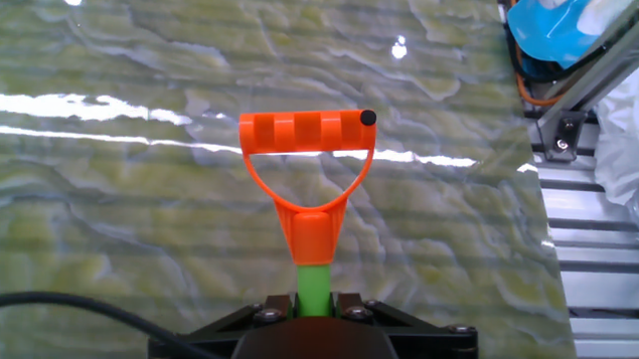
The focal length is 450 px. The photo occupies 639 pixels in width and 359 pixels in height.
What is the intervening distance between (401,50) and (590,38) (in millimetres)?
226

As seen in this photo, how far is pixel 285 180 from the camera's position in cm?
39.7

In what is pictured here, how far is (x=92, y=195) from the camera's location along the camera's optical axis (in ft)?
1.197

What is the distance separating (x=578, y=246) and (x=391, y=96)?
22.1 centimetres

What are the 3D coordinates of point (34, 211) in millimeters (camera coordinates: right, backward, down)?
(-219, -352, 25)

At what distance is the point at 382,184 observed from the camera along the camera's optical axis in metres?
0.409

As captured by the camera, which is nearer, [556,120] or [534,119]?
[556,120]

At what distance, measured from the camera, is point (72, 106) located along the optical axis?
396mm

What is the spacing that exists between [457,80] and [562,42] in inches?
5.50

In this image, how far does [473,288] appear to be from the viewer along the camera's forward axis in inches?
14.97

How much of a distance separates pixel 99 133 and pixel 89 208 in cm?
6.9

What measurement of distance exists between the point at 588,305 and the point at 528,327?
63 millimetres

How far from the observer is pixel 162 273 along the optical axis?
1.140ft

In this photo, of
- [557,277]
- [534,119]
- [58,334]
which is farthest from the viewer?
[534,119]

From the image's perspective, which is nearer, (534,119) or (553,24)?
(534,119)

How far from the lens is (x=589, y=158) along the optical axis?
0.459 m

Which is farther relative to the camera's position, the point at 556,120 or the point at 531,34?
the point at 531,34

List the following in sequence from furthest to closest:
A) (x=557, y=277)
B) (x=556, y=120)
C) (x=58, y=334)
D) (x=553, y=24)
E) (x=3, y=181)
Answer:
(x=553, y=24), (x=556, y=120), (x=557, y=277), (x=3, y=181), (x=58, y=334)

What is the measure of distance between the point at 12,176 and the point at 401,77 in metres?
0.357

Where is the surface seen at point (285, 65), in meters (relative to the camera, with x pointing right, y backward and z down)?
(-0.034, -0.450, -0.113)

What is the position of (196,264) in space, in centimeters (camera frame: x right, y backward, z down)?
(-9.5, -35.4, 6.6)

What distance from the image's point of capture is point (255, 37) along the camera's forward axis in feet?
1.508

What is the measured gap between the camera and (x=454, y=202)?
1.354 ft
